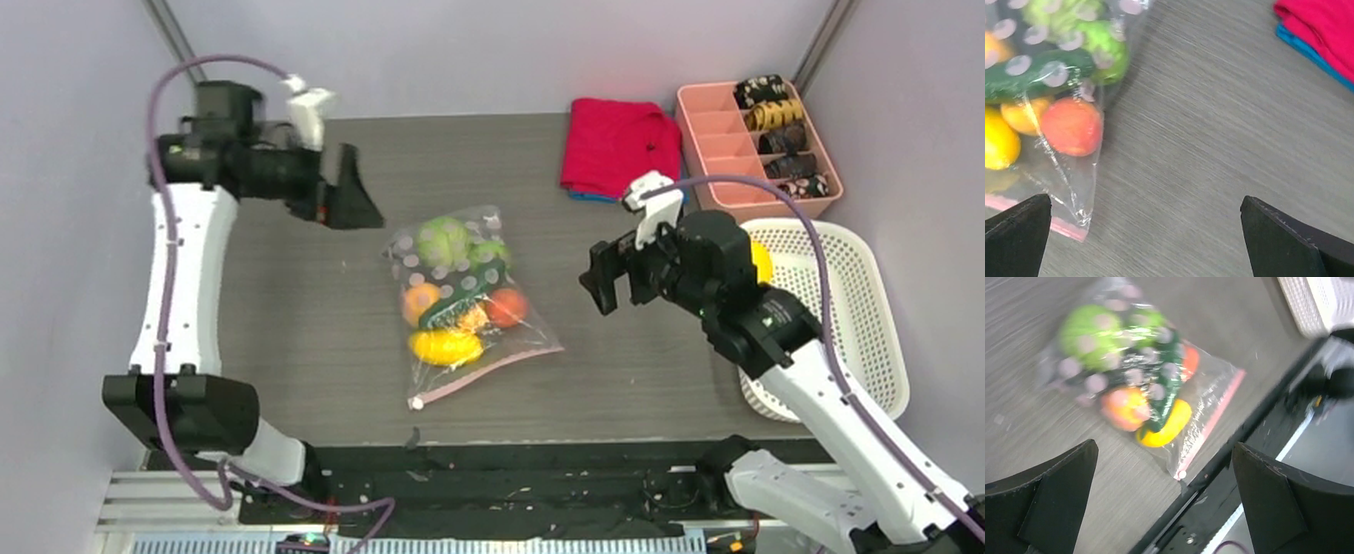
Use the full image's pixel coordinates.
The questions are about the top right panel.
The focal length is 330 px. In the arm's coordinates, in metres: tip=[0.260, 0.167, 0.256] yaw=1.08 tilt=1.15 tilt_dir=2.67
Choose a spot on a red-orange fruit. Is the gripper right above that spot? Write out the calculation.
Red-orange fruit: at (1072, 125)
Where the gripper would land: (1155, 236)
Offset right in the picture ≈ -0.085 m
Offset up in the picture ≈ 0.108 m
Picture right, in the arm's axes = (cos(yaw), sin(yaw)) = (cos(1.08), sin(1.08)) = (0.471, 0.882)
Picture up, in the arm's axes = (-sin(yaw), cos(yaw)) = (-0.882, 0.471)
Move = offset right * picture right + offset up * picture up = -0.085 * (0.471, 0.882) + 0.108 * (-0.882, 0.471) = (-0.135, -0.024) m
Target = tip + move = (0.260, 0.167) + (-0.135, -0.024) = (0.125, 0.143) m
Length of the move = sqrt((-0.135)^2 + (-0.024)^2) = 0.137 m
Lined up (within 0.02 m)? 0.137 >= 0.02, so no
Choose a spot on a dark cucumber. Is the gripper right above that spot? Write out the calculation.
Dark cucumber: at (1007, 76)
Where the gripper would land: (1155, 236)
Offset right in the picture ≈ -0.143 m
Offset up in the picture ≈ 0.145 m
Picture right, in the arm's axes = (cos(yaw), sin(yaw)) = (cos(1.08), sin(1.08)) = (0.471, 0.882)
Picture up, in the arm's axes = (-sin(yaw), cos(yaw)) = (-0.882, 0.471)
Move = offset right * picture right + offset up * picture up = -0.143 * (0.471, 0.882) + 0.145 * (-0.882, 0.471) = (-0.195, -0.058) m
Target = tip + move = (0.260, 0.167) + (-0.195, -0.058) = (0.065, 0.109) m
Length of the move = sqrt((-0.195)^2 + (-0.058)^2) = 0.203 m
Lined up (within 0.02 m)? 0.203 >= 0.02, so no
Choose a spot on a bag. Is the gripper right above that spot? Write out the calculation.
Bag: at (1023, 64)
Where the gripper would land: (1155, 236)
Offset right in the picture ≈ -0.127 m
Offset up in the picture ≈ 0.158 m
Picture right, in the arm's axes = (cos(yaw), sin(yaw)) = (cos(1.08), sin(1.08)) = (0.471, 0.882)
Picture up, in the arm's axes = (-sin(yaw), cos(yaw)) = (-0.882, 0.471)
Move = offset right * picture right + offset up * picture up = -0.127 * (0.471, 0.882) + 0.158 * (-0.882, 0.471) = (-0.199, -0.038) m
Target = tip + move = (0.260, 0.167) + (-0.199, -0.038) = (0.061, 0.129) m
Length of the move = sqrt((-0.199)^2 + (-0.038)^2) = 0.203 m
Lined up (within 0.02 m)? 0.203 >= 0.02, so no
